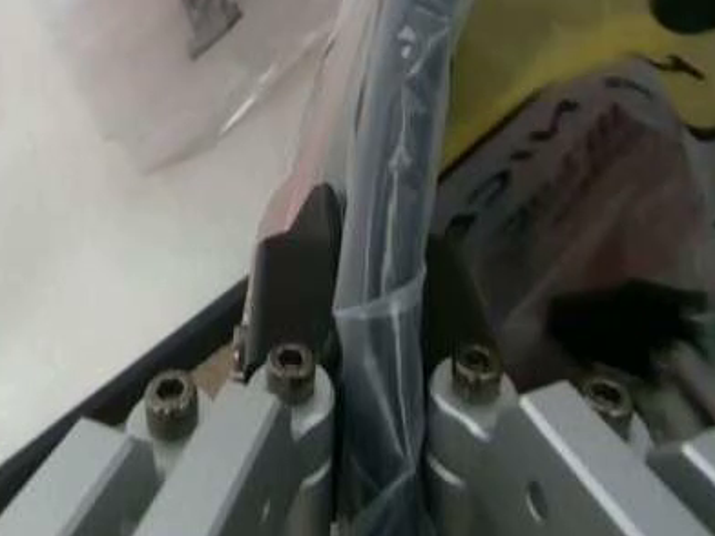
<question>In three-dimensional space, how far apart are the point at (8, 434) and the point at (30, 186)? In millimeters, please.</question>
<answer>My estimate is 221 mm.</answer>
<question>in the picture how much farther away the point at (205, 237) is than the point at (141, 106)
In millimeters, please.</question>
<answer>The point at (205, 237) is 146 mm farther back.</answer>
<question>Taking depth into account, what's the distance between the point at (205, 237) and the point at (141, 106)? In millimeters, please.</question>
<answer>Roughly 155 mm in a straight line.</answer>
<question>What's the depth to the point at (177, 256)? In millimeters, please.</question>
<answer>It's about 481 mm away.</answer>
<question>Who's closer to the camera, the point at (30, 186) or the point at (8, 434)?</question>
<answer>I'd say the point at (30, 186).</answer>
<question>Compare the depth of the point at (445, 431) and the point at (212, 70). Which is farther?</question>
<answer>The point at (212, 70) lies farther out.</answer>
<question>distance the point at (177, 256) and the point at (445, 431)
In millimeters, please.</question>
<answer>About 419 mm apart.</answer>
